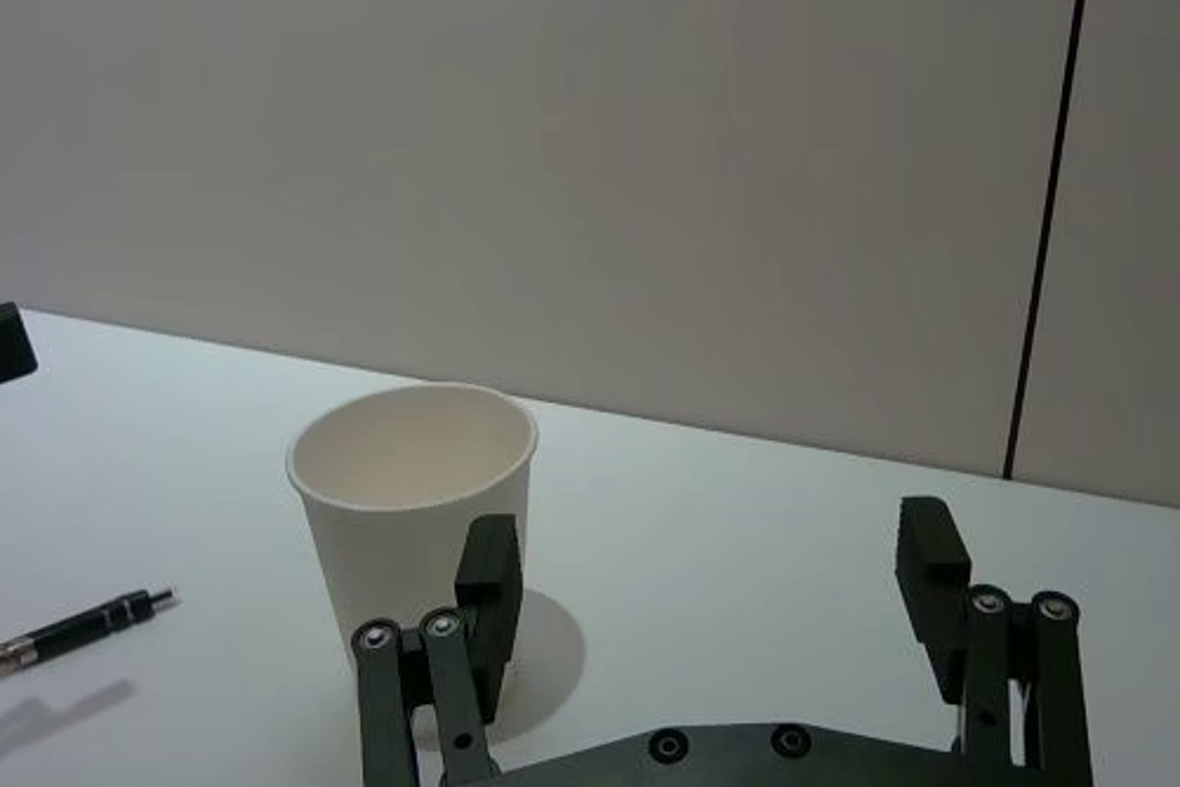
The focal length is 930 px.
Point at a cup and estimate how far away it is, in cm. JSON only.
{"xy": [413, 512], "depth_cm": 30.7}
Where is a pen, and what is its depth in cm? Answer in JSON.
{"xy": [45, 644], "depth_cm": 38.9}
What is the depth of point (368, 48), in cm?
56.4
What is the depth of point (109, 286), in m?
0.687
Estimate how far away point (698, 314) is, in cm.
56.5
